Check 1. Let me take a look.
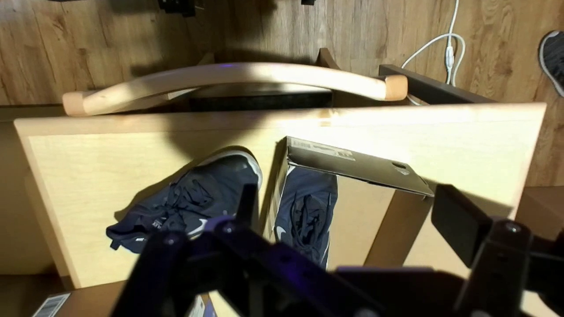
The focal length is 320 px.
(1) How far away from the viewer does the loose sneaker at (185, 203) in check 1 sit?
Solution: 21.1 inches
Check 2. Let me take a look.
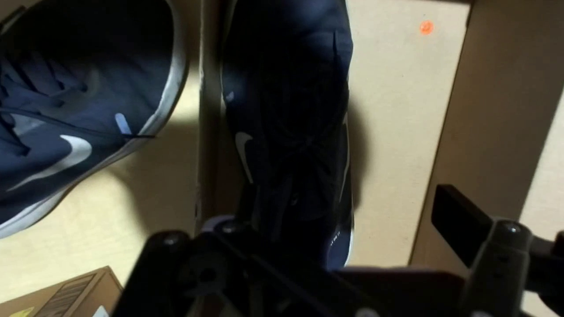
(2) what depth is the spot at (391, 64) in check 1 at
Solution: 50.1 inches
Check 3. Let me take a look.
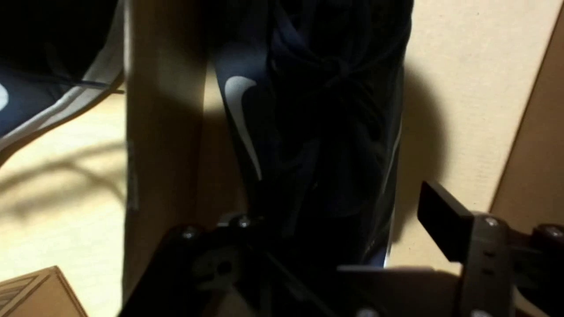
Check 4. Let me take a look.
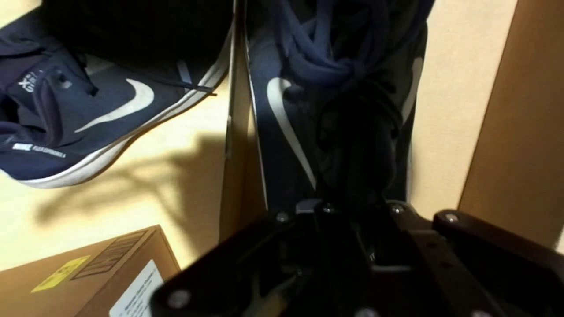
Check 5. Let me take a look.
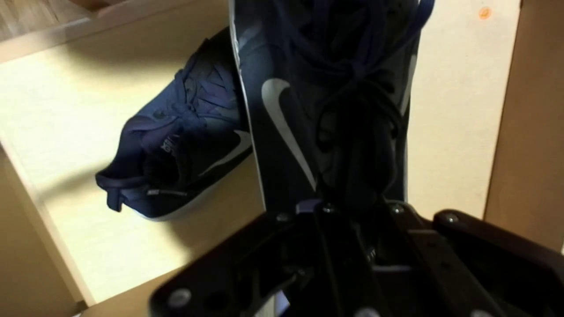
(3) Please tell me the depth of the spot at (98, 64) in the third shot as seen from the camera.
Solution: 7.1 inches
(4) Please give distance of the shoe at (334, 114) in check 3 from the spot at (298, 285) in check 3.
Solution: 3.0 inches
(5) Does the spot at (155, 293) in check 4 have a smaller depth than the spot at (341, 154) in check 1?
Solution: Yes
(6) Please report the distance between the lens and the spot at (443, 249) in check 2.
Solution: 13.0 inches
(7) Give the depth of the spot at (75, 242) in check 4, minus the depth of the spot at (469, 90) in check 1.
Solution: -38.9 inches
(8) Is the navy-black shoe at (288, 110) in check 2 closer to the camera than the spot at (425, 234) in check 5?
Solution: No
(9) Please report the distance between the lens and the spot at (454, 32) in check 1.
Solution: 49.6 inches
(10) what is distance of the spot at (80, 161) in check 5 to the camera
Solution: 16.2 inches
